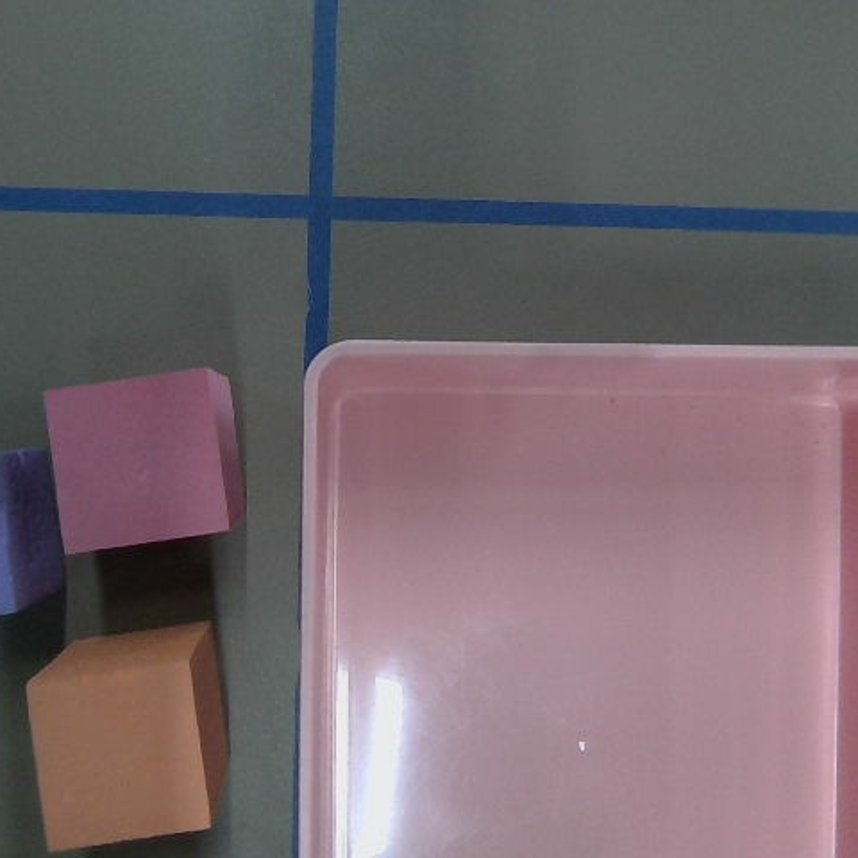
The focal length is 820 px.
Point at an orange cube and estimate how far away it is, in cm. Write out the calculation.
Pixel: (126, 706)
Endpoints: (35, 750), (224, 722)
Apparent span = √((224 − 35)² + (750 − 722)²) = 191 px
Real span ≈ 7.4 cm
Depth = focal length × real span ÷ apparent span = 820 × 7.4 ÷ 191 = 31.8 cm
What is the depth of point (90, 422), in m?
0.298
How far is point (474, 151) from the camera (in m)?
0.364
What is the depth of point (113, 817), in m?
0.294
